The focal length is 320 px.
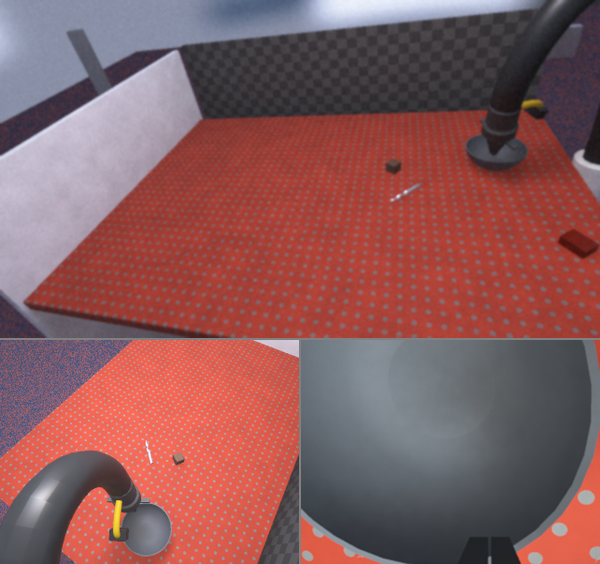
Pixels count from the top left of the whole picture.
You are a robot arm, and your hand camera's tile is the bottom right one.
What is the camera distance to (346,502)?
0.161m

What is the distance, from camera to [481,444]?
163 mm

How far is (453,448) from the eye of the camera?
16.9 centimetres

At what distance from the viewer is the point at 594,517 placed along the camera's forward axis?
16.4cm

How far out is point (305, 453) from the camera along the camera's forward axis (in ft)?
0.520

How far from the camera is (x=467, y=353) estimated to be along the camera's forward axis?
149mm

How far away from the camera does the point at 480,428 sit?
161 millimetres

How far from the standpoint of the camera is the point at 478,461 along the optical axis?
163 millimetres

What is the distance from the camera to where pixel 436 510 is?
16.1 centimetres
